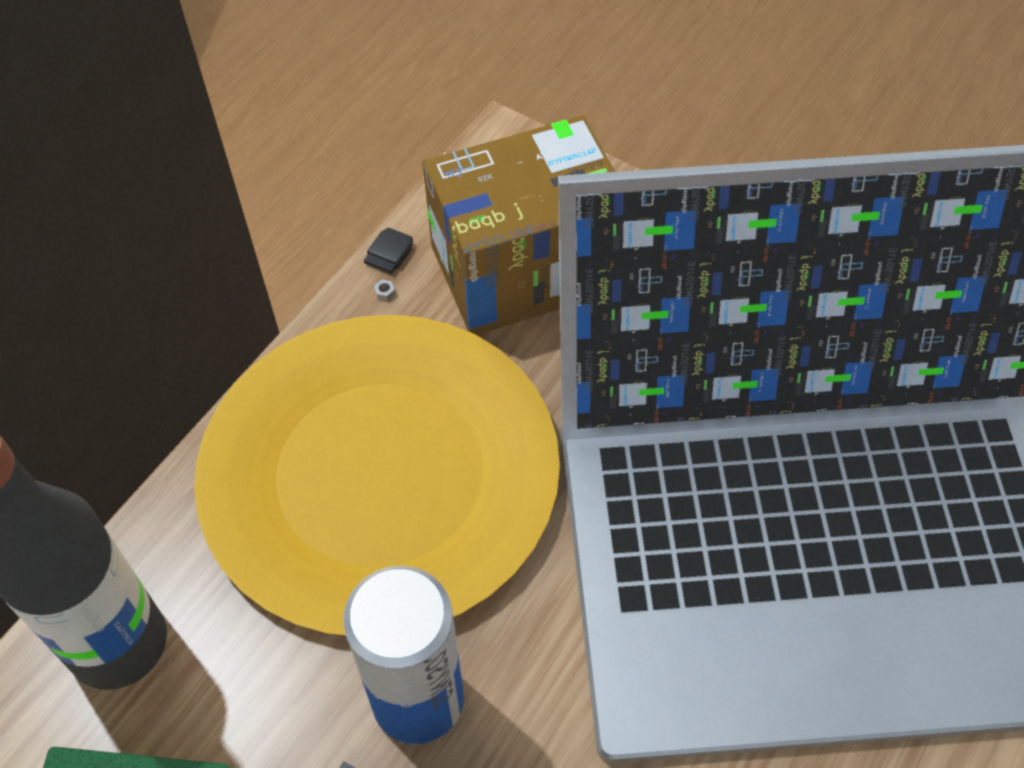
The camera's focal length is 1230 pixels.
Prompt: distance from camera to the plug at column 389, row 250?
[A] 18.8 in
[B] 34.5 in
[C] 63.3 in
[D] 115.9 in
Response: B

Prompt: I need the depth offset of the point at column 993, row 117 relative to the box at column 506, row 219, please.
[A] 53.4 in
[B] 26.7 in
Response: A

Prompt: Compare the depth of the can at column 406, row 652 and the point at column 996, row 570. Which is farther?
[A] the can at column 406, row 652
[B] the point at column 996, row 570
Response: B

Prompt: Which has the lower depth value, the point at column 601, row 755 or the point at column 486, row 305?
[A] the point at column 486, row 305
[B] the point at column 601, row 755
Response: B

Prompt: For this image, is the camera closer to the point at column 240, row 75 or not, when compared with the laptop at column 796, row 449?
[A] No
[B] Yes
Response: A

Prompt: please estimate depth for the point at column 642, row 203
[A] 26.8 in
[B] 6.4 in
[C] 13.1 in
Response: A

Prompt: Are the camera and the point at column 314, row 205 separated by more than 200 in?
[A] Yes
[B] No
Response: B

